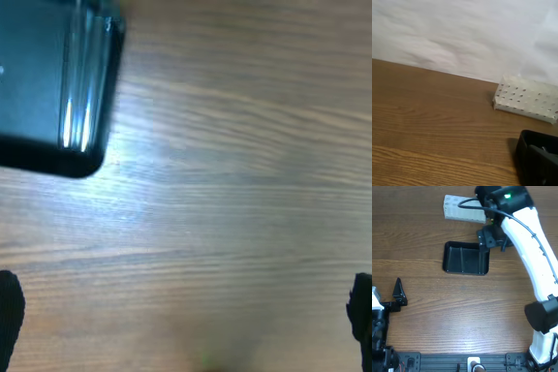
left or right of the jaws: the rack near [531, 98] Relative to the end effector, the rack near [531, 98] falls on the right.
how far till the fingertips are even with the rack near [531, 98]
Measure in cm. Measured along the approach axis, the fingertips are short of the rack near [531, 98] by 35.3cm.
